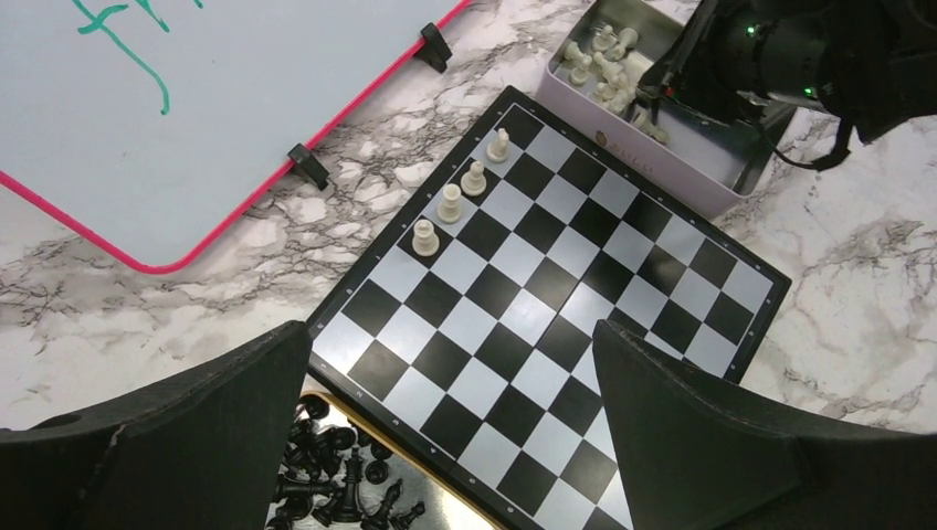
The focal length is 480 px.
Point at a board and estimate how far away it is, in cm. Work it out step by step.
Pixel: (450, 331)
Edges: (433, 471), (648, 184)
Size in the image = √((648 - 433)² + (471 - 184)²) = 359 px
Actual size ≈ 27.7 cm
Distance from the camera = focal length · actual size / size in the image = 480 · 27.7 / 359 = 37.0 cm
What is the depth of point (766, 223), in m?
0.413
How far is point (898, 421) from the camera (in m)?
0.379
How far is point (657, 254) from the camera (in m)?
0.378
